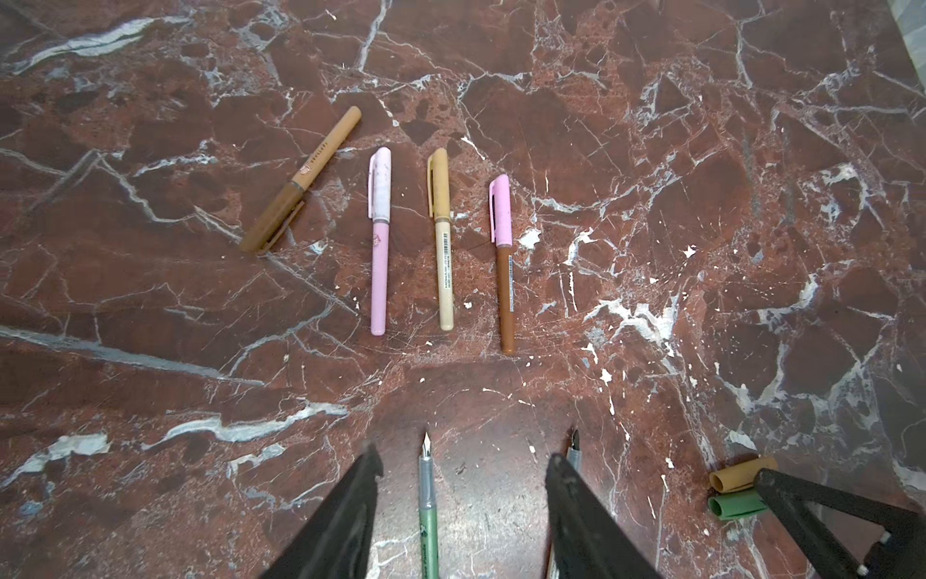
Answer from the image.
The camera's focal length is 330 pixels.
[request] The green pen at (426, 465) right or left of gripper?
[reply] Left
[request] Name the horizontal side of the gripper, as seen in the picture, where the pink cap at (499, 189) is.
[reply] Right
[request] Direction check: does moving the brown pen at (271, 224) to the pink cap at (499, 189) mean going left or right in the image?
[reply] Right
